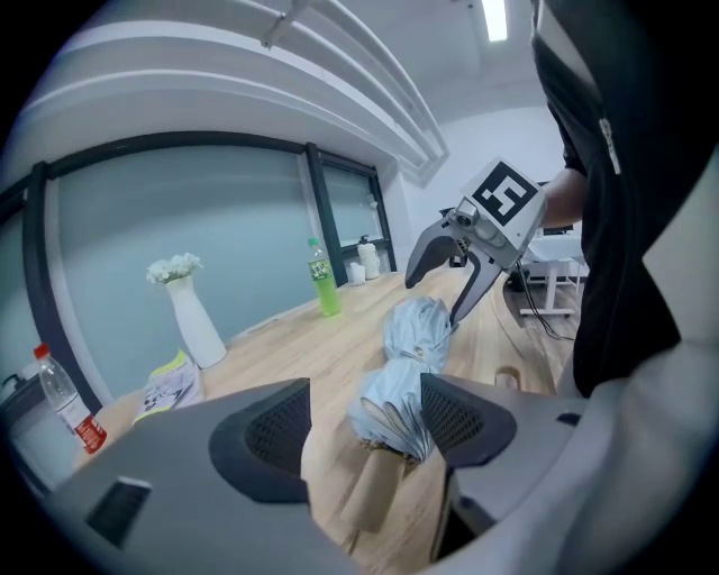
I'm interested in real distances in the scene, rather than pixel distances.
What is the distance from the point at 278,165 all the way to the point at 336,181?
56.2 centimetres

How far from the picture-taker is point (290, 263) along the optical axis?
1092 mm

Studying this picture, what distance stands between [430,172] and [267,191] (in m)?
2.337

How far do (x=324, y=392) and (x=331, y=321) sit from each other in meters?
0.266

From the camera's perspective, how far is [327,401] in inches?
8.63

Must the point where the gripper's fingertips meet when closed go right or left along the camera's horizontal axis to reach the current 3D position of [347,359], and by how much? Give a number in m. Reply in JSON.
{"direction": "left", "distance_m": 0.034}

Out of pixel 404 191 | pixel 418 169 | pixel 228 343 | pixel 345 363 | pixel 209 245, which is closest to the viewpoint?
pixel 345 363

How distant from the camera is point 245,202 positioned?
32.56 inches

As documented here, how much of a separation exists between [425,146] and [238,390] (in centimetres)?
268.0

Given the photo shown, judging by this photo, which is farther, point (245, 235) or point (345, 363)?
point (245, 235)

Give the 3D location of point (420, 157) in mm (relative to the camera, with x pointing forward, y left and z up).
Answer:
(2012, -851, 1909)

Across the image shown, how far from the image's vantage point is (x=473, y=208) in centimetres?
16.5

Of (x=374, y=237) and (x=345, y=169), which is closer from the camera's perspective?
(x=345, y=169)

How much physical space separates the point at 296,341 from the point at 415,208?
2060 millimetres

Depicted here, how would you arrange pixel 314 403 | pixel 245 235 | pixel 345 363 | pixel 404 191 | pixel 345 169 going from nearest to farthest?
pixel 314 403 → pixel 345 363 → pixel 245 235 → pixel 345 169 → pixel 404 191

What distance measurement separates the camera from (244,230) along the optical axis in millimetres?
840

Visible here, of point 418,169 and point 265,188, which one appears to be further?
point 418,169

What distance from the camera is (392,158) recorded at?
157.0 centimetres

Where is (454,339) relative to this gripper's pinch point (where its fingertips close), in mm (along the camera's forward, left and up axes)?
(172, -162, -38)

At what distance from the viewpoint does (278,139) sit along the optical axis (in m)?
0.869

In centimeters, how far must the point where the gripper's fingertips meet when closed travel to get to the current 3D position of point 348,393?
15.6

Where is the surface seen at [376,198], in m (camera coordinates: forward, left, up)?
(1.799, -0.175, 1.051)

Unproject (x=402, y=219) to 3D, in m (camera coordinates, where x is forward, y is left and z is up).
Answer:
(1.778, -0.456, 0.784)

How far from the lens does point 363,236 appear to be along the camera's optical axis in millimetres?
1677

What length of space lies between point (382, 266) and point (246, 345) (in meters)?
1.678

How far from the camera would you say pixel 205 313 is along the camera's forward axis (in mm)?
373

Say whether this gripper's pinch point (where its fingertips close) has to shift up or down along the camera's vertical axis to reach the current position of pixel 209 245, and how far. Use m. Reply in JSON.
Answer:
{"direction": "up", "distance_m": 0.286}
